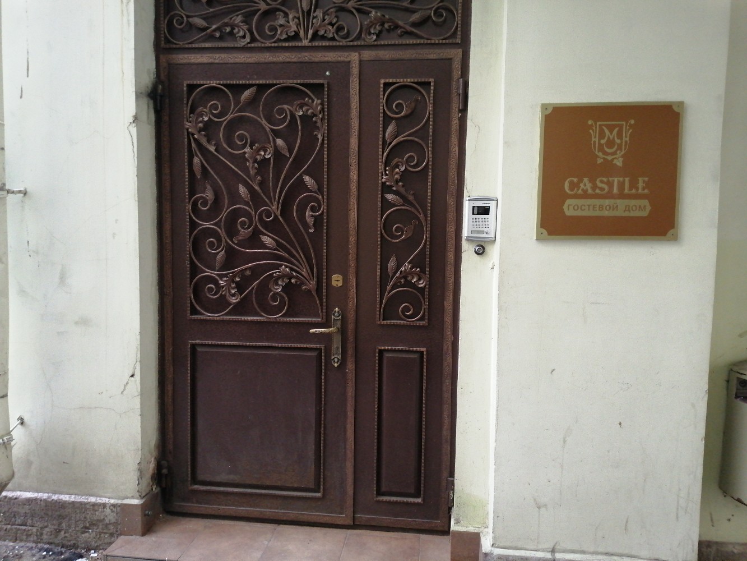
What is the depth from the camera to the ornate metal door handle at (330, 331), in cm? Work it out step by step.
Edges: (337, 307), (337, 367)
Real size across the line of sight: about 26.9 cm
Size in pixels = 367 - 307 = 60 px
Focal length: about 580 px
Distance = focal length * real size / size in pixels = 580 * 26.9 / 60 = 260.0 cm
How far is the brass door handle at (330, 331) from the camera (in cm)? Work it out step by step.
Edges: (336, 307), (336, 367)
Real size across the line of sight: about 26.9 cm
Size in pixels = 367 - 307 = 60 px
Distance = focal length * real size / size in pixels = 580 * 26.9 / 60 = 260.0 cm
